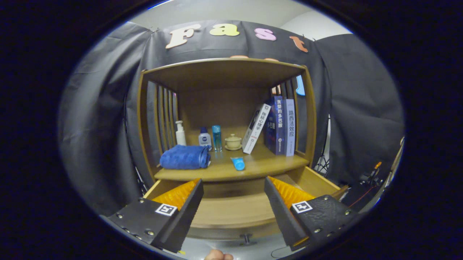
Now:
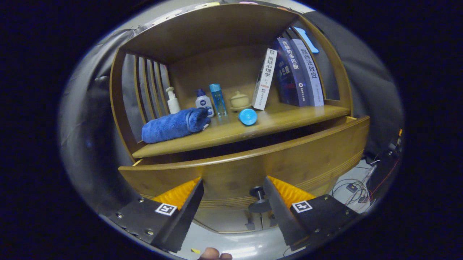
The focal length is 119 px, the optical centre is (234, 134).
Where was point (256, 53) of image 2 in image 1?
[254, 98]
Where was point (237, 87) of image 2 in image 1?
[233, 128]
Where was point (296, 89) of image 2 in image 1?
[276, 142]
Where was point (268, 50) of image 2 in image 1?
[264, 105]
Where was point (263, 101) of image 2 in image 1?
[250, 148]
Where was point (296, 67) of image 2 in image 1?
[280, 125]
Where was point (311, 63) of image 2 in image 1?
[293, 123]
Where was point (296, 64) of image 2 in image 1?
[281, 123]
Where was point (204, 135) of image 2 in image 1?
[210, 172]
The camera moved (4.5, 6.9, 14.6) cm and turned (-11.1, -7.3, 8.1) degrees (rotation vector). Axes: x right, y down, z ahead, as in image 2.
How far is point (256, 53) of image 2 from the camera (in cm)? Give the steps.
Match in image 1: (254, 98)
Lens distortion: too large to triangulate
Depth by eye ≈ 42.2 cm
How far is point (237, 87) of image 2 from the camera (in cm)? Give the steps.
Match in image 1: (233, 128)
Lens distortion: too large to triangulate
Depth by eye ≈ 48.5 cm
